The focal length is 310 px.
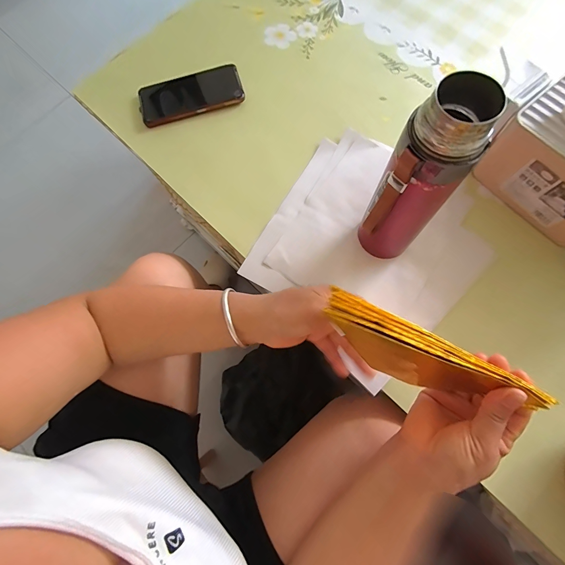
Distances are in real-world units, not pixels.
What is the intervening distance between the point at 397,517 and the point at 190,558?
0.18m

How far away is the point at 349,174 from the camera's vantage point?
446mm

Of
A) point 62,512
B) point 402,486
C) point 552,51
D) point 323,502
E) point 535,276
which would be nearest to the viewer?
point 62,512

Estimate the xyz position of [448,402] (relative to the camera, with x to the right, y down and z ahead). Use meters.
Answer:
(0.157, 0.114, 0.288)

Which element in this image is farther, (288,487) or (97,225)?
(97,225)

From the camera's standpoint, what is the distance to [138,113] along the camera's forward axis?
493 mm

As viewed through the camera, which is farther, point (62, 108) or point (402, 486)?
point (62, 108)

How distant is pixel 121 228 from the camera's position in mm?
1133

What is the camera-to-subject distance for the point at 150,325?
1.075 feet

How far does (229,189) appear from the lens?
58.0 cm

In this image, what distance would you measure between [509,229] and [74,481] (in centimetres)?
54.3

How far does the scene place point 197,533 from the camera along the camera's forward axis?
0.905 ft

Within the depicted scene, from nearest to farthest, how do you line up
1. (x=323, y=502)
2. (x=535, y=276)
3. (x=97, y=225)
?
1. (x=323, y=502)
2. (x=535, y=276)
3. (x=97, y=225)

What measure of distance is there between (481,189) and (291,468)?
455mm

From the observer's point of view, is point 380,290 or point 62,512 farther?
point 380,290

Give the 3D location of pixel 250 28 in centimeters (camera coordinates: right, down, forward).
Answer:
(-5.6, -44.7, 53.7)

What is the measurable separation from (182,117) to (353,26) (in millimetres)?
341

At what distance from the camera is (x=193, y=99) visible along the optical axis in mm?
504

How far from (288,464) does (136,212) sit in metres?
1.03

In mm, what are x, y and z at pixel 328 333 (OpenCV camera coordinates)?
(51, 56, 337)

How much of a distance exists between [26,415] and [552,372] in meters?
0.54

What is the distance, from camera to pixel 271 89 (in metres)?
0.51

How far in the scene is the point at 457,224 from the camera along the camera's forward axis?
1.355ft
